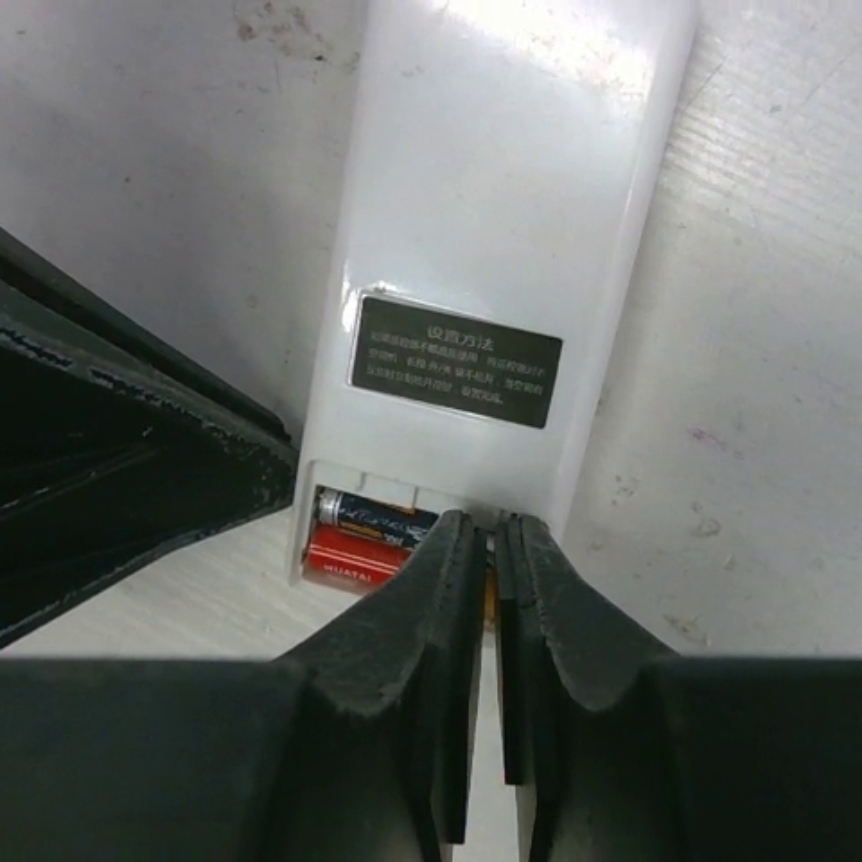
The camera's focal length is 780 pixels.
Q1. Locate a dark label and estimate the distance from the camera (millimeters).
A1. (457, 378), 142 millimetres

